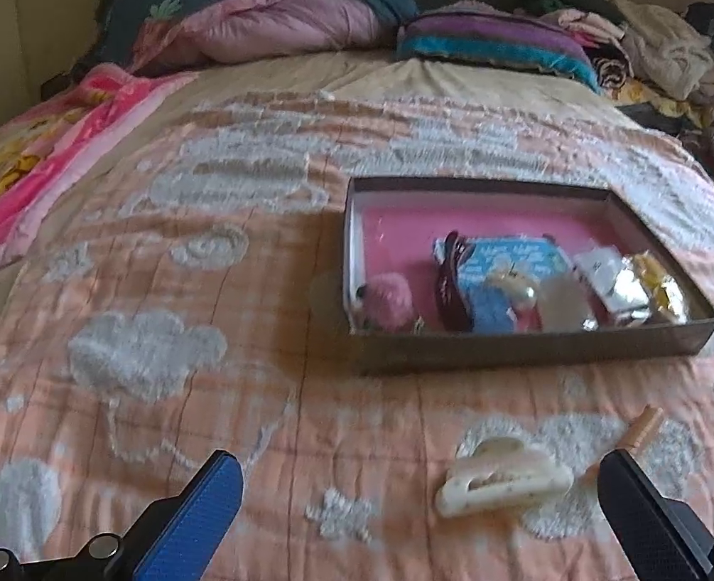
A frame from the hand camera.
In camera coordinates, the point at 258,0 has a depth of 43.6 inches.
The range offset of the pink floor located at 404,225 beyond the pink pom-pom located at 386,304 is 5.0 inches.
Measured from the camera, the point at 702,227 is 18.1 inches away.
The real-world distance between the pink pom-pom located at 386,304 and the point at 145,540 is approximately 9.6 inches.
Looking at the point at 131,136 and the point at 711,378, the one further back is the point at 131,136.
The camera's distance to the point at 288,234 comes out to 16.3 inches.
